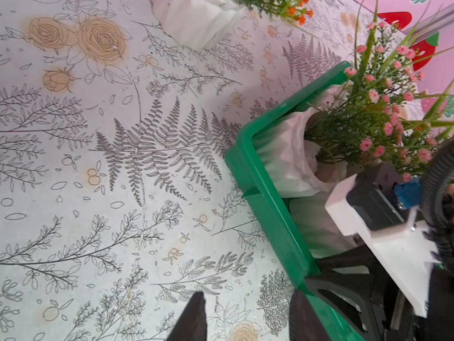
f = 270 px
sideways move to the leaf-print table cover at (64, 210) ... left: 14.6 centimeters
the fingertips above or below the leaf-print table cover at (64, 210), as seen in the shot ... below
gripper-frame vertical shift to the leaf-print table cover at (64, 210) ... down: 4.9 centimeters
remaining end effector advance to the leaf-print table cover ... 10.3 centimeters
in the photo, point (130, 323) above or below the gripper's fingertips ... below
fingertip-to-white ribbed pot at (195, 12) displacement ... left: 5.5 centimeters, then up: 7.7 centimeters, then forward: 22.2 centimeters
